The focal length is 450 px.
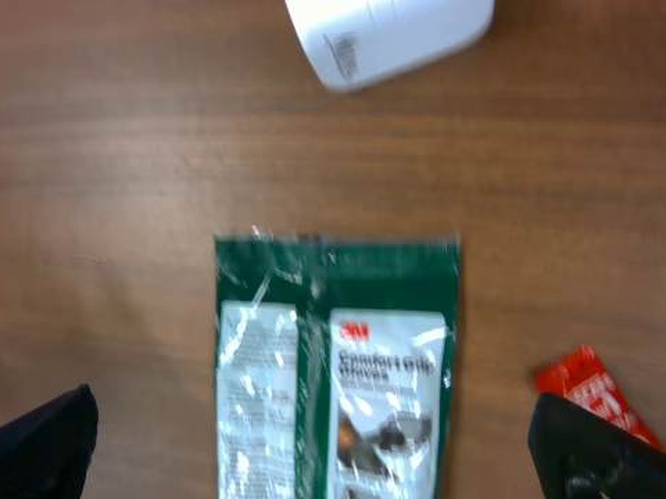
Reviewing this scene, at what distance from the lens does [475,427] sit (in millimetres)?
244

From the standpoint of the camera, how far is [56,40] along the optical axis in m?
0.29

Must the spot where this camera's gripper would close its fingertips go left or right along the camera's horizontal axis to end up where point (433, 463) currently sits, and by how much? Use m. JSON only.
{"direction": "right", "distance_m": 0.056}

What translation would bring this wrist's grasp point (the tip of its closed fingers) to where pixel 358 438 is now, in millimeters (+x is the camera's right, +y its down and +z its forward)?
(18, 66, 144)

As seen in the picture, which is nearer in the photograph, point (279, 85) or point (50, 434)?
point (50, 434)

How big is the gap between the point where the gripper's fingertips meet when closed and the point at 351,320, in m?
0.15

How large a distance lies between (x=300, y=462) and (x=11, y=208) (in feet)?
0.85

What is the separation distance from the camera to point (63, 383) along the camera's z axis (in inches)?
11.78

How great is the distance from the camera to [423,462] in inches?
9.14

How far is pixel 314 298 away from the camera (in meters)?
0.25

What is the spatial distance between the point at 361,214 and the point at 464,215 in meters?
0.06

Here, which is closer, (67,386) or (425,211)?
(425,211)

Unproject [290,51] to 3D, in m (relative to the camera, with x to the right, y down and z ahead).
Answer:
(-0.025, -0.115, 0.260)

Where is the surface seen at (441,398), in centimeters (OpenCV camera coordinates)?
(5.6, 7.8, 23.7)

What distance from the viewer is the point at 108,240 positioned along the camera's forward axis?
0.29m

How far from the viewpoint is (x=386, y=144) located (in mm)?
250

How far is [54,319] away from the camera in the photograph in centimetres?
29.9

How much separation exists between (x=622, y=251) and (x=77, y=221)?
1.059 feet

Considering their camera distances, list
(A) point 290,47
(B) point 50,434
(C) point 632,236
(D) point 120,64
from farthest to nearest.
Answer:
(D) point 120,64
(A) point 290,47
(C) point 632,236
(B) point 50,434

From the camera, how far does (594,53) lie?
0.23 metres

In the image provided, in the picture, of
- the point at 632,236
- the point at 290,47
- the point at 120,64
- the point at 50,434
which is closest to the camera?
the point at 50,434

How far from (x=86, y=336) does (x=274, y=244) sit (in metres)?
0.15

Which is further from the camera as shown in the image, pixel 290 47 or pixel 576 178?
pixel 290 47

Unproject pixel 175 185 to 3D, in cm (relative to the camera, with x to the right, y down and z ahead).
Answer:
(-9.9, -4.0, 27.8)

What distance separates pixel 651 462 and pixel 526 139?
0.20 meters

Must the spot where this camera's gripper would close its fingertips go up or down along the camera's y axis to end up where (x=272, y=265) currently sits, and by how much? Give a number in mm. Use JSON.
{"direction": "up", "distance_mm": 25}

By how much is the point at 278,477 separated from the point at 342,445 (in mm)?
46
